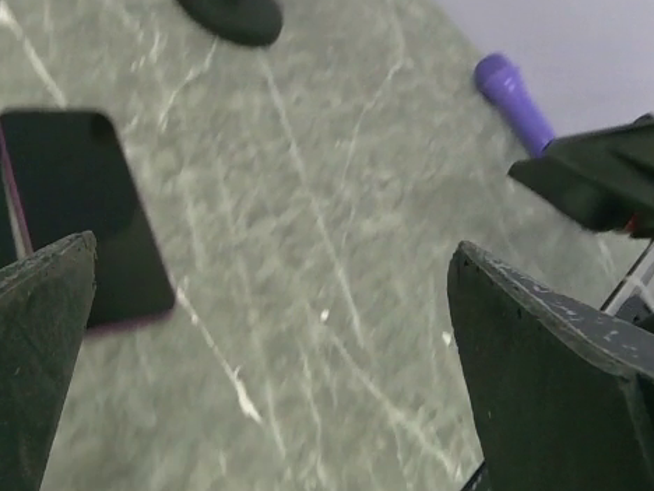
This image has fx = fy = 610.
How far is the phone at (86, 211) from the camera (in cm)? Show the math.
Physical size ≈ 7.2 cm
Opposite edges: (22, 235), (138, 193)
Size in the image = sqrt((138 - 22)^2 + (235 - 193)^2) = 123 px
Depth = focal length * physical size / size in the image = 610 * 7.2 / 123 = 35.7 cm
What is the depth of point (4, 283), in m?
0.11
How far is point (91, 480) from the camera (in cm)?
26.8
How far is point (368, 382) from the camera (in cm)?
38.1
